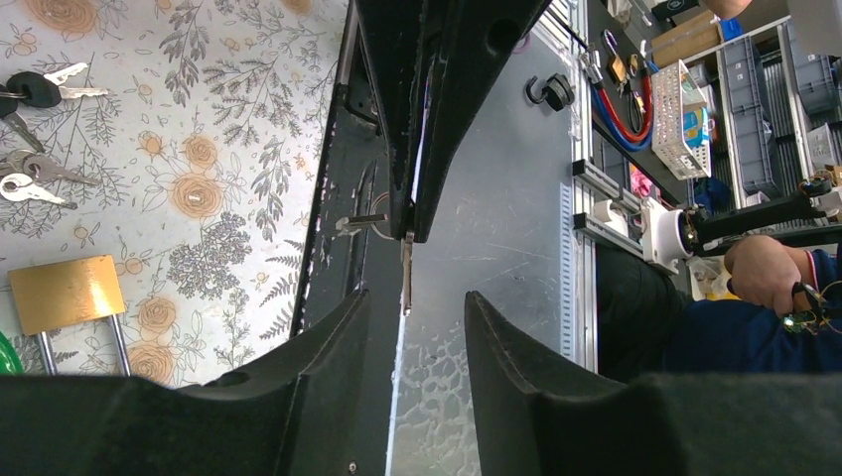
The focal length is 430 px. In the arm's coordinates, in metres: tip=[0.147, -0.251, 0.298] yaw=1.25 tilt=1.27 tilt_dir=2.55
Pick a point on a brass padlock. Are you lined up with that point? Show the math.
Brass padlock: at (69, 293)
Spot straight below the gripper: (198, 340)
Offset right in the image ~ -0.092 m
Offset up in the image ~ 0.027 m
Image right, in the arm's axes = (cos(yaw), sin(yaw)) = (cos(1.25), sin(1.25)) = (0.315, 0.949)
Image up, in the arm's axes = (-sin(yaw), cos(yaw)) = (-0.949, 0.315)
Move = offset right * image right + offset up * image up = -0.092 * (0.315, 0.949) + 0.027 * (-0.949, 0.315) = (-0.055, -0.079) m
Target = tip + move = (0.147, -0.251) + (-0.055, -0.079) = (0.092, -0.330) m
Distance to move = sqrt((-0.055)**2 + (-0.079)**2) = 0.096 m
Lined up (within 0.02 m)? 0.096 >= 0.02, so no
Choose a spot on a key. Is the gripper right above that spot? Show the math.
Key: at (42, 169)
Spot straight below the gripper: (198, 340)
Offset right in the image ~ -0.124 m
Offset up in the image ~ 0.114 m
Image right, in the arm's axes = (cos(yaw), sin(yaw)) = (cos(1.25), sin(1.25)) = (0.315, 0.949)
Image up, in the arm's axes = (-sin(yaw), cos(yaw)) = (-0.949, 0.315)
Move = offset right * image right + offset up * image up = -0.124 * (0.315, 0.949) + 0.114 * (-0.949, 0.315) = (-0.147, -0.082) m
Target = tip + move = (0.147, -0.251) + (-0.147, -0.082) = (0.000, -0.333) m
Distance to move = sqrt((-0.147)**2 + (-0.082)**2) = 0.168 m
Lined up (within 0.02 m)? 0.168 >= 0.02, so no
